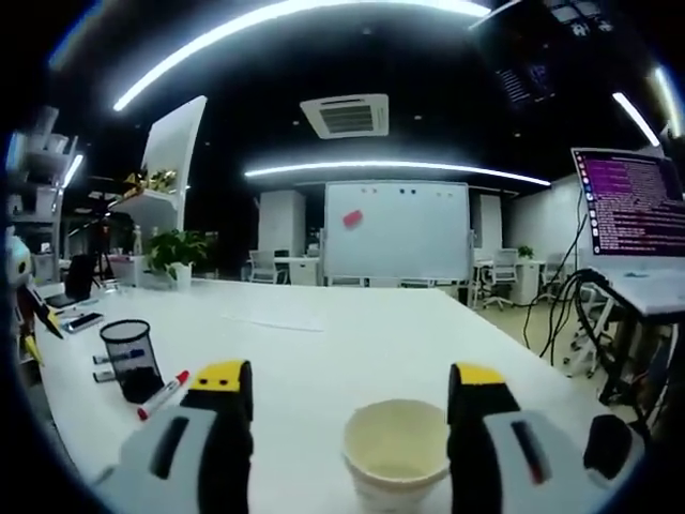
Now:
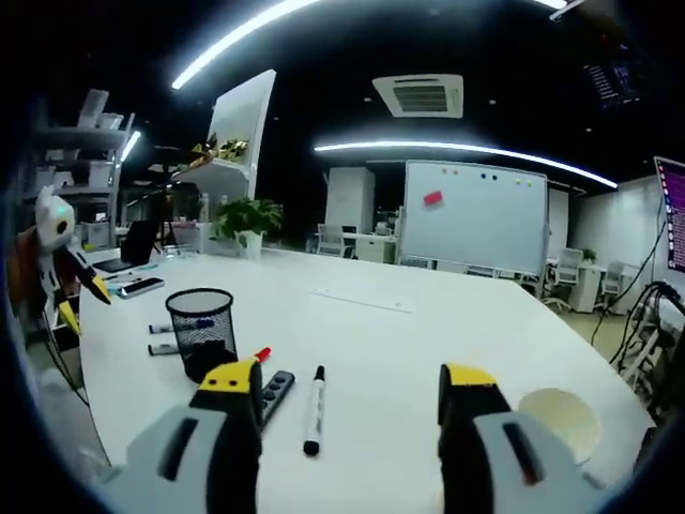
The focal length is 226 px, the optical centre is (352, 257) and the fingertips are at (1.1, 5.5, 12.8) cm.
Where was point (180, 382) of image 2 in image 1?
[121, 405]
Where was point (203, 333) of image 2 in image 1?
[136, 361]
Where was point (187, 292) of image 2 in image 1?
[117, 324]
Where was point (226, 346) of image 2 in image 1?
[154, 372]
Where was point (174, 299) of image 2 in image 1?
[107, 329]
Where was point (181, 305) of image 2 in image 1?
[111, 334]
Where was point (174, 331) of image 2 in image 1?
[111, 360]
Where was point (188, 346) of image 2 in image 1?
[124, 373]
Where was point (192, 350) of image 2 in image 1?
[126, 376]
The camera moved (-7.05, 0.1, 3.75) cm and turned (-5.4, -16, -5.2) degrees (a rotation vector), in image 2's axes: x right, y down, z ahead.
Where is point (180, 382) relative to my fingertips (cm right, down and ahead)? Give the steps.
Same point in image 1: (121, 405)
Lens distortion: too large to triangulate
Estimated depth ≈ 18.0 cm
Right of the camera ≈ -20.7 cm
Down from the camera ≈ 15.1 cm
From the fingertips = (right, down, depth) - fingertips = (-20.7, 15.1, 18.0) - (1.1, 5.5, 12.8) = (-21.8, 9.6, 5.2) cm
Is that point where the fingertips would close? no
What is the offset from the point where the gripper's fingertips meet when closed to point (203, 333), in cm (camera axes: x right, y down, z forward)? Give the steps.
Same point in image 1: (136, 361)
Lens distortion: too large to triangulate
Estimated depth ≈ 19.1 cm
Right of the camera ≈ -15.7 cm
Down from the camera ≈ 8.0 cm
From the fingertips = (right, down, depth) - fingertips = (-15.7, 8.0, 19.1) - (1.1, 5.5, 12.8) = (-16.8, 2.5, 6.3) cm
Is that point where the fingertips would close? no
